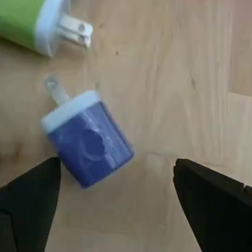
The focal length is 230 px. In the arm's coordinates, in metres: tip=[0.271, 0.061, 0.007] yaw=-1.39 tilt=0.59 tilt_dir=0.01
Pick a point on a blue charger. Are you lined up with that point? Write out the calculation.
Blue charger: pixel (87, 146)
Where the gripper would land: (115, 166)
Error right in the image: about -0.015 m
Error up in the image: about 0.007 m
Image right, in the arm's axes = (cos(yaw), sin(yaw)) = (cos(-1.39), sin(-1.39)) = (0.180, -0.984)
Image up, in the arm's axes = (-sin(yaw), cos(yaw)) = (0.984, 0.180)
Move = error right * image right + error up * image up = -0.015 * (0.180, -0.984) + 0.007 * (0.984, 0.180) = (0.004, 0.016) m
New position = tip + move = (0.271, 0.061) + (0.004, 0.016) = (0.275, 0.077) m
Distance to move = sqrt(0.004^2 + 0.016^2) = 0.016 m
Lined up (within 0.02 m)? 0.016 < 0.02, so yes
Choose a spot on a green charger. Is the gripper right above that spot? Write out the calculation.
Green charger: pixel (27, 23)
Where the gripper would land: (115, 166)
Error right in the image: about -0.043 m
Error up in the image: about 0.062 m
Image right, in the arm's axes = (cos(yaw), sin(yaw)) = (cos(-1.39), sin(-1.39)) = (0.180, -0.984)
Image up, in the arm's axes = (-sin(yaw), cos(yaw)) = (0.984, 0.180)
Move = error right * image right + error up * image up = -0.043 * (0.180, -0.984) + 0.062 * (0.984, 0.180) = (0.053, 0.053) m
New position = tip + move = (0.271, 0.061) + (0.053, 0.053) = (0.324, 0.114) m
Distance to move = sqrt(0.053^2 + 0.053^2) = 0.075 m
Lined up (within 0.02 m)? 0.075 >= 0.02, so no
